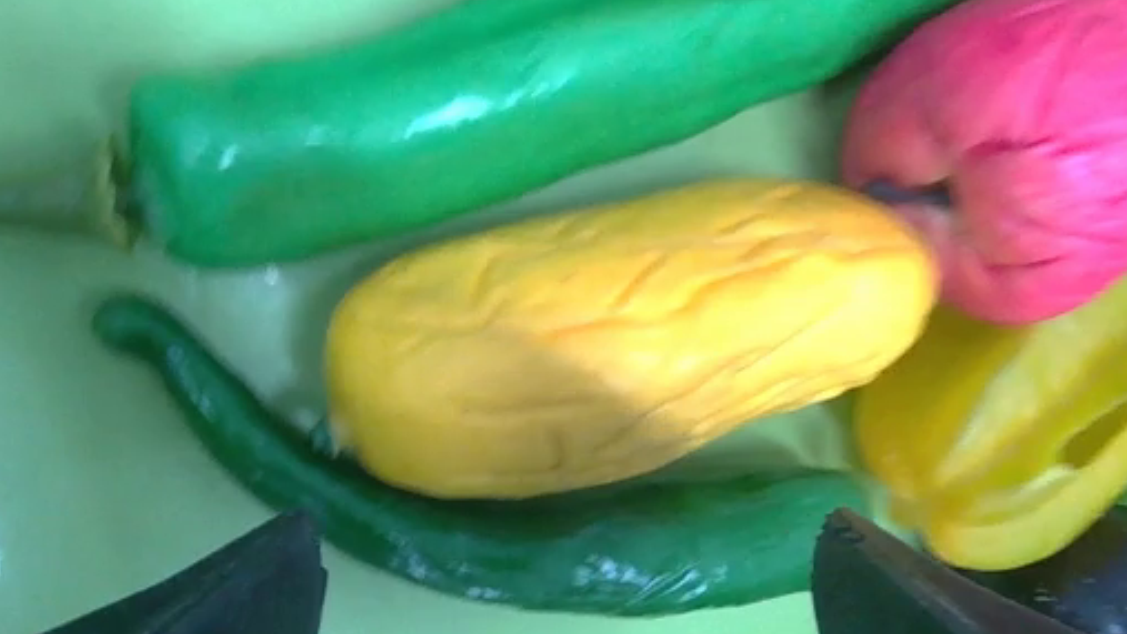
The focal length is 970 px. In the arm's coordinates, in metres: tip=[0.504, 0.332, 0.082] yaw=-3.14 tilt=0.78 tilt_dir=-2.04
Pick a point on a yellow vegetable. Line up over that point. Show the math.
Yellow vegetable: pixel (623, 337)
Where the gripper would land: (529, 500)
Offset right in the picture ≈ 0.014 m
Offset up in the picture ≈ 0.027 m
Picture right, in the arm's axes = (cos(yaw), sin(yaw)) = (cos(-3.14), sin(-3.14)) = (-1.000, -0.002)
Picture up, in the arm's axes = (-sin(yaw), cos(yaw)) = (0.002, -1.000)
Move = offset right * picture right + offset up * picture up = 0.014 * (-1.000, -0.002) + 0.027 * (0.002, -1.000) = (-0.014, -0.027) m
New position = tip + move = (0.504, 0.332) + (-0.014, -0.027) = (0.490, 0.305) m
Length of the move = sqrt((-0.014)^2 + (-0.027)^2) = 0.030 m
Lined up before moving (within 0.02 m)? 0.030 >= 0.02, so no
